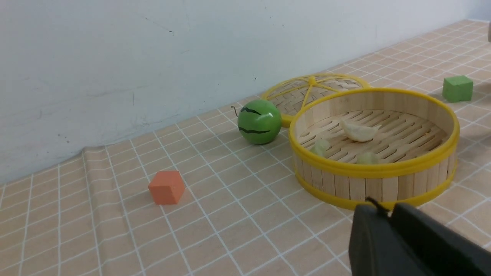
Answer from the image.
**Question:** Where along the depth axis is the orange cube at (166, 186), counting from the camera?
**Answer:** 48.8 cm.

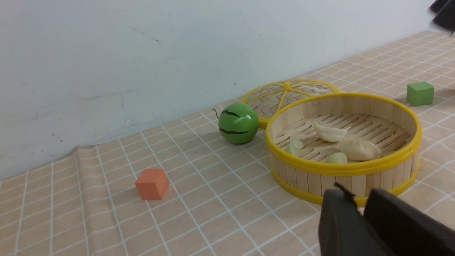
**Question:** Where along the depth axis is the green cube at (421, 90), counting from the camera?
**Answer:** 59.5 cm.

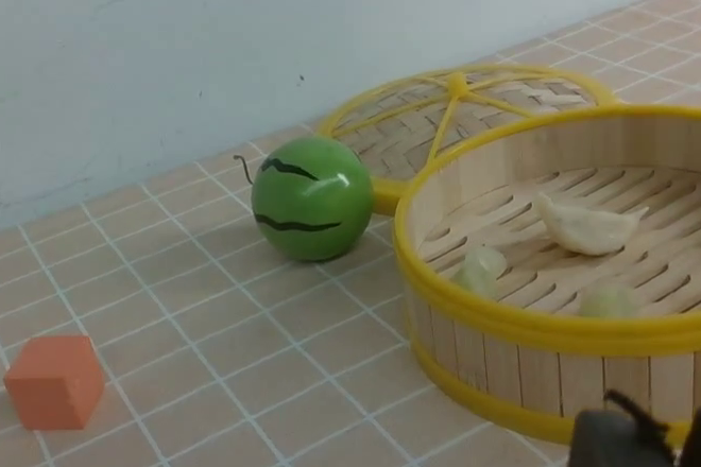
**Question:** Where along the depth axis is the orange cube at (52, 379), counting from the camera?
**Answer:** 48.8 cm.

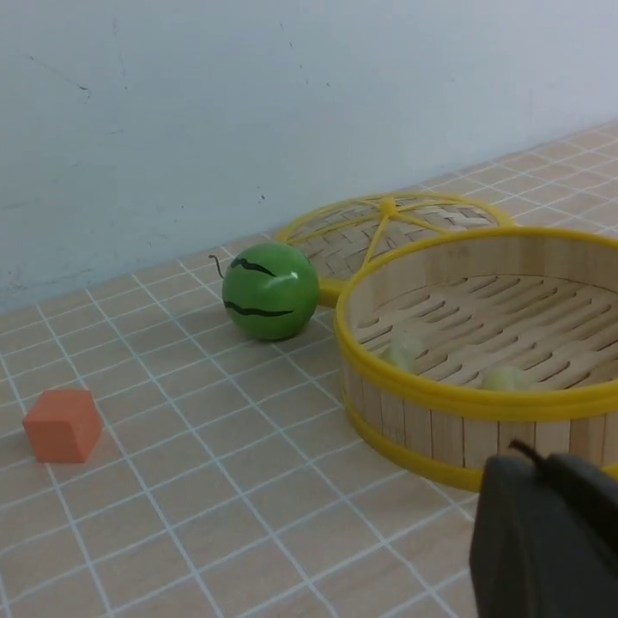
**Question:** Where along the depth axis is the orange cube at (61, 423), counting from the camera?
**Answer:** 49.9 cm.

